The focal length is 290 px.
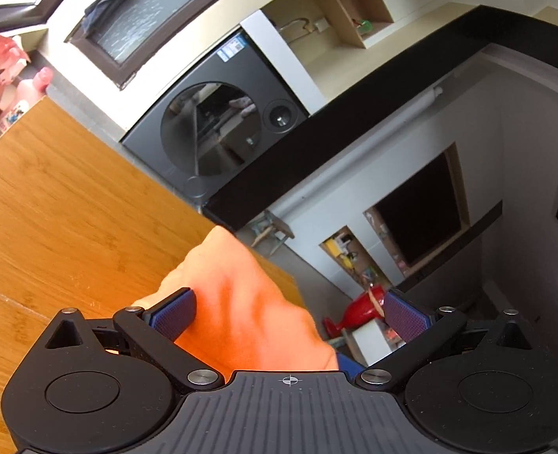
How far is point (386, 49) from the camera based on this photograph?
1516mm

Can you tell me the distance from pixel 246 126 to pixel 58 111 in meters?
1.258

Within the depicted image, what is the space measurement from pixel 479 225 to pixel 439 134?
6.849 feet

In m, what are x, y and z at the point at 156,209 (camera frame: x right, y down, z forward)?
(-0.160, -0.023, 0.363)

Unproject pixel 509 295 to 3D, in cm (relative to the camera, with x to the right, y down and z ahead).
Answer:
(496.5, 152.5, 480.3)

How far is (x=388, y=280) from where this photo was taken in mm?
3841

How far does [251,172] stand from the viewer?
165.7cm

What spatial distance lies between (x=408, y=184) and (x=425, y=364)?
2961 millimetres

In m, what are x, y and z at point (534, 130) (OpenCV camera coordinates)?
(2.531, -0.949, 1.981)

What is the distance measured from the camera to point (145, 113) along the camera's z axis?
128.4cm

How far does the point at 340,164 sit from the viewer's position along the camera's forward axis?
2163 mm

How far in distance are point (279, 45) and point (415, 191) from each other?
7.079 ft

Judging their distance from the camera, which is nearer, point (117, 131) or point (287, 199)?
point (117, 131)

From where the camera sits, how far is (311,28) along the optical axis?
1.817 meters

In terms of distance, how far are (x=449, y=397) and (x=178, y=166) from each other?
158.1 cm

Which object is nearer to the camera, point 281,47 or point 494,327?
point 494,327

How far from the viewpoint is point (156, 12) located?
40.34 inches

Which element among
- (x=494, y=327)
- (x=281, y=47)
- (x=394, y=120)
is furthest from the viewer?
(x=394, y=120)

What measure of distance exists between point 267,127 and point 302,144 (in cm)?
25.1

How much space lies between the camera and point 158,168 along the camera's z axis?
4.783ft

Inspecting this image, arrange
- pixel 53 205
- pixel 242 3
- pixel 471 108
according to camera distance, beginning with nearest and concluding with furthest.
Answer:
1. pixel 53 205
2. pixel 242 3
3. pixel 471 108

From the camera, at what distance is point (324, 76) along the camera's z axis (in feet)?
5.757
